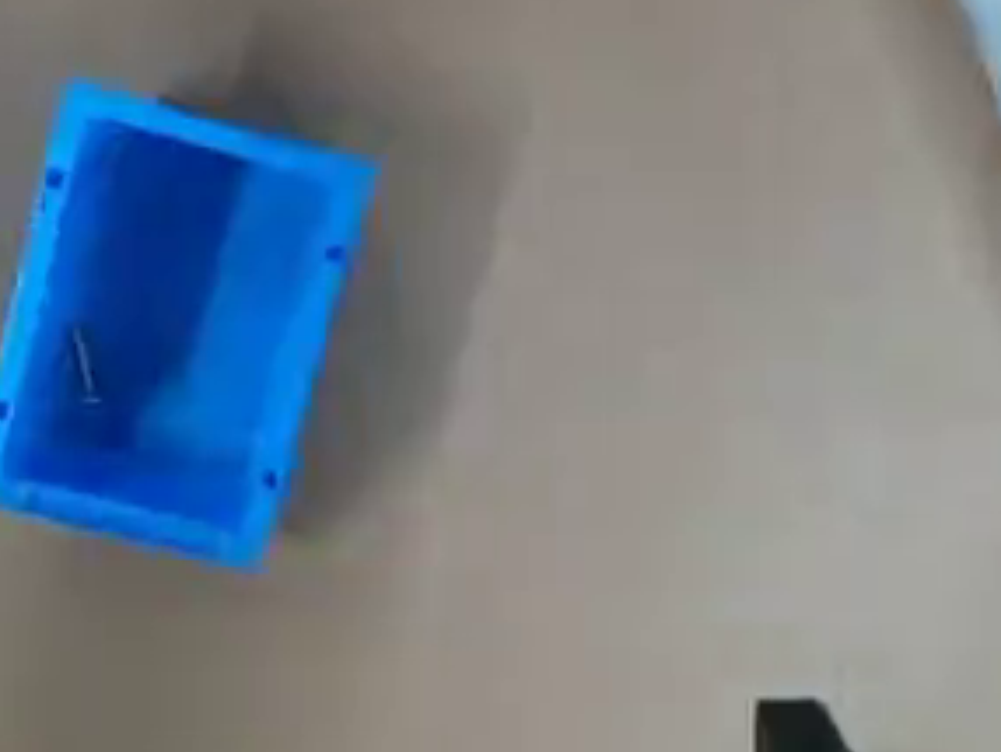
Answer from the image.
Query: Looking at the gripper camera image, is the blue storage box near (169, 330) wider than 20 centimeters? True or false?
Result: false
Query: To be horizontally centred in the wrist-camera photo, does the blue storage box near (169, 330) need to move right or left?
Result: right
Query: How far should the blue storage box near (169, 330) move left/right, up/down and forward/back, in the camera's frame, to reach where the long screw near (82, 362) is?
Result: left by 3.4 centimeters, down by 1.2 centimeters, back by 1.0 centimeters
